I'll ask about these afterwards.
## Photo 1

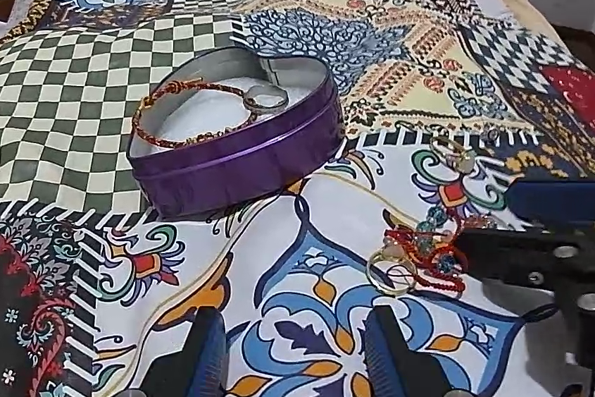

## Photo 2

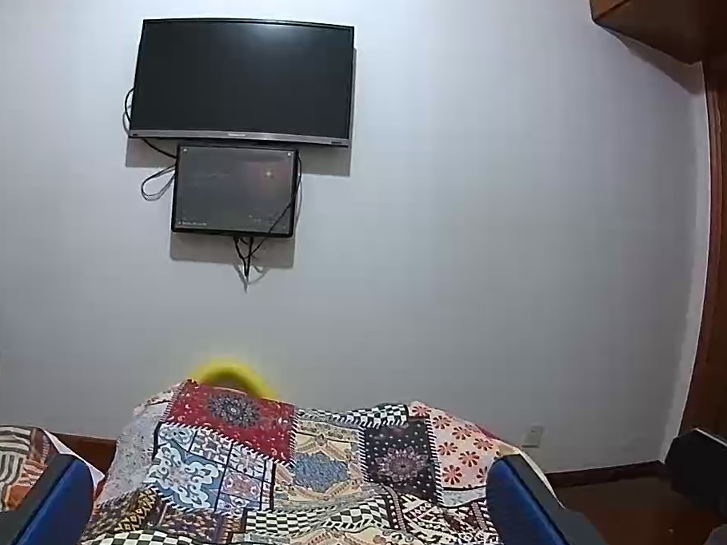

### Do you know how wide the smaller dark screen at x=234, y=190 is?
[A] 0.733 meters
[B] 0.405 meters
B

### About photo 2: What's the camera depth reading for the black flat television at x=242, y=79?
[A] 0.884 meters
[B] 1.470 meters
B

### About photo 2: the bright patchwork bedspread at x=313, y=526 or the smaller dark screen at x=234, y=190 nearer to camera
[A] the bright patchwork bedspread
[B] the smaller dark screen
A

